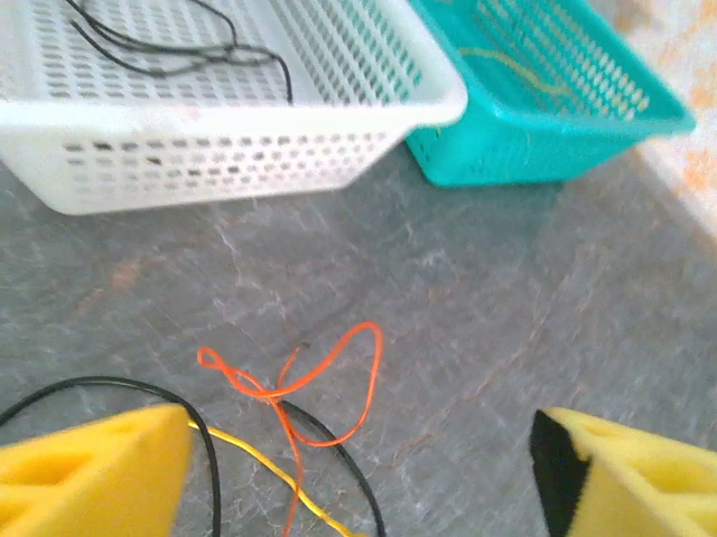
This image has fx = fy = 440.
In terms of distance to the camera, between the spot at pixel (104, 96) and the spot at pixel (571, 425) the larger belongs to the spot at pixel (104, 96).
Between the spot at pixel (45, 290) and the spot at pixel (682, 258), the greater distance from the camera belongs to the spot at pixel (682, 258).
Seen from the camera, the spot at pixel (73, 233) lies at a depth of 24.0 centimetres.
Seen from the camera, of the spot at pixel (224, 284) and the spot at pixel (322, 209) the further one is the spot at pixel (322, 209).
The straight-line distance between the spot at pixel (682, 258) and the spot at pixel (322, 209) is 39.6 centimetres.
